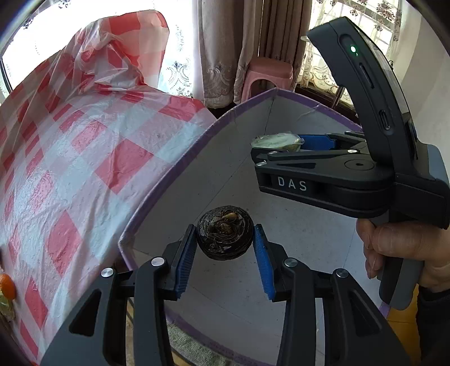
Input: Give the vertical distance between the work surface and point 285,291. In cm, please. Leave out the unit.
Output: 5.4
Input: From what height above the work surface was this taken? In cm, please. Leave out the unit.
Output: 12.8
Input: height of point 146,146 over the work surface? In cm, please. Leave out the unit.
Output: 0.0
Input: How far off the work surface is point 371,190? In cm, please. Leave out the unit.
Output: 8.0
